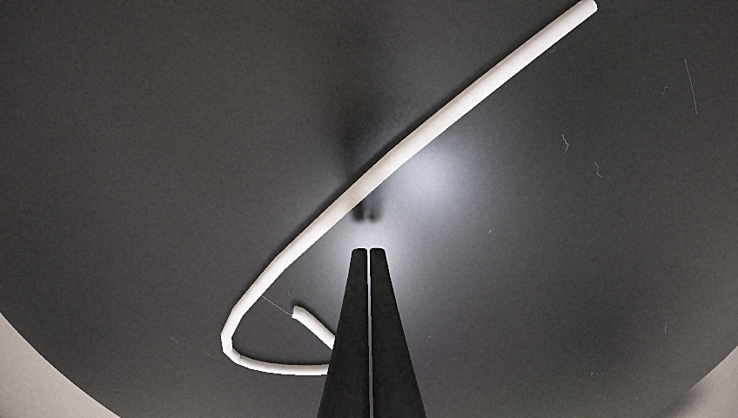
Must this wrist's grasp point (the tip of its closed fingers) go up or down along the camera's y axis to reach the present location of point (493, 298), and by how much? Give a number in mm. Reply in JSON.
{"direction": "down", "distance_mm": 27}

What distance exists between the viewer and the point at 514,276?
13.7cm

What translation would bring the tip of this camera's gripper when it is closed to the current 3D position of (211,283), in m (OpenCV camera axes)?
(-0.076, 0.019, 0.024)

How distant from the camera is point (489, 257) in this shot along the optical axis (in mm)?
130

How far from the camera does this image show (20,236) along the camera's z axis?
0.122m

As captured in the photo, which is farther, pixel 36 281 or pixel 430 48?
pixel 36 281

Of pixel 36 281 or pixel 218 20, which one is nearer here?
pixel 218 20

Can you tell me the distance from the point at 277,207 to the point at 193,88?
0.178ft

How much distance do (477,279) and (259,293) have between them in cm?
9.8

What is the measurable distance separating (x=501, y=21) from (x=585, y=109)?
48 millimetres

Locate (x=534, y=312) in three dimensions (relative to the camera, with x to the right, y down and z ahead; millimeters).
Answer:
(92, 57, 151)

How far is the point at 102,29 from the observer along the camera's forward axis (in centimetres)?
7.6

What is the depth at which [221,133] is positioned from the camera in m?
0.101

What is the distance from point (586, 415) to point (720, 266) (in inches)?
9.74

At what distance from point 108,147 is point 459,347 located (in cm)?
20.4

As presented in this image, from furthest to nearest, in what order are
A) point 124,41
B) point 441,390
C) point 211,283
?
point 441,390, point 211,283, point 124,41

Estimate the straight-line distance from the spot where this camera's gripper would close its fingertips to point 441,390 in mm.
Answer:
143

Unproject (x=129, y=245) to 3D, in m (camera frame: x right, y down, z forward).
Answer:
(-0.119, 0.018, 0.124)

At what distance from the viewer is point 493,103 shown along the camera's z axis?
0.097 meters

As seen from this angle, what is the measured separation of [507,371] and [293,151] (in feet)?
0.640

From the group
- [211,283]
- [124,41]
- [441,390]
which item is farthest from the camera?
[441,390]

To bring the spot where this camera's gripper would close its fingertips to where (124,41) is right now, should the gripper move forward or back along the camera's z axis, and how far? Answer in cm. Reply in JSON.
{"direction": "back", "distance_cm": 3.2}

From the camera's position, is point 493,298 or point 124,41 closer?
point 124,41

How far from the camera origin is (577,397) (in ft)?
0.757

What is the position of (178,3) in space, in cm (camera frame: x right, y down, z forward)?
(-6.4, -6.9, 7.6)

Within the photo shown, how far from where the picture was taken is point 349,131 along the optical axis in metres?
0.102

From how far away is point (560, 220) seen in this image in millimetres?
122
